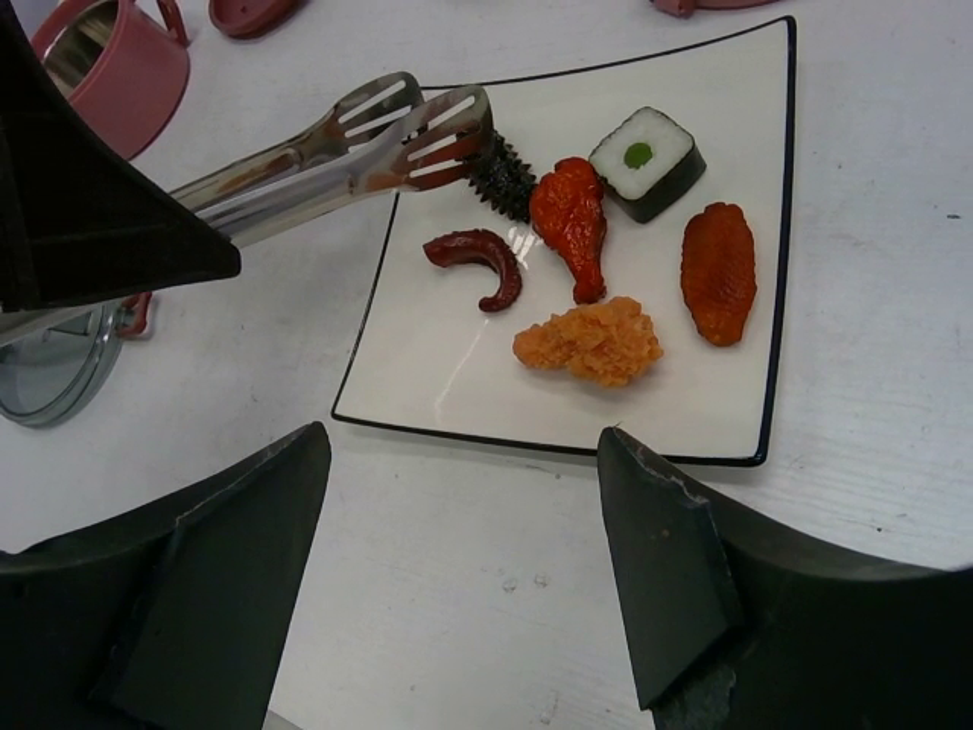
you're the gripper. is the dark-red sausage located at (464, 247) less than 4 in from your fingertips? Yes or no? Answer: No.
Project the fingertip-to-white plate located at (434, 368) vector onto the approach axis: how long is it, in inches? Answer: 4.8 in.
Say whether the arm needs to shift left or right to align with the white plate. Answer: Left.
